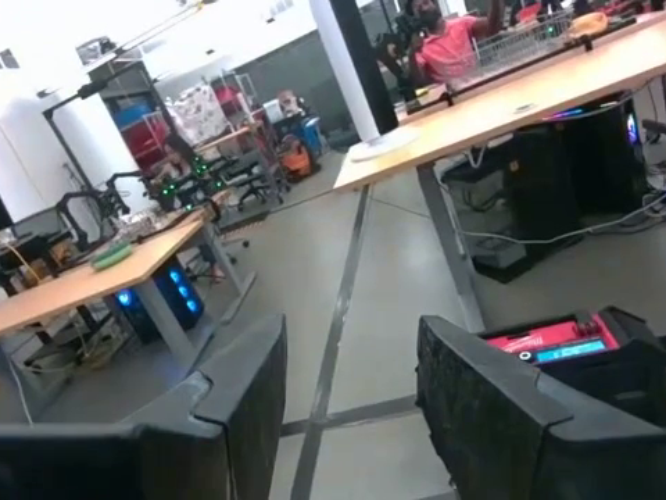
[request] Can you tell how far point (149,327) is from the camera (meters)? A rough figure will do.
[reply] About 2.97 meters.
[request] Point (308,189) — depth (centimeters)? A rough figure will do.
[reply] About 533 centimeters.
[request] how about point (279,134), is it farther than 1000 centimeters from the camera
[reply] No.
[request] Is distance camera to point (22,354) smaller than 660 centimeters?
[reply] Yes.
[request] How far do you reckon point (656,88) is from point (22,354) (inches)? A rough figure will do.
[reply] About 181 inches.
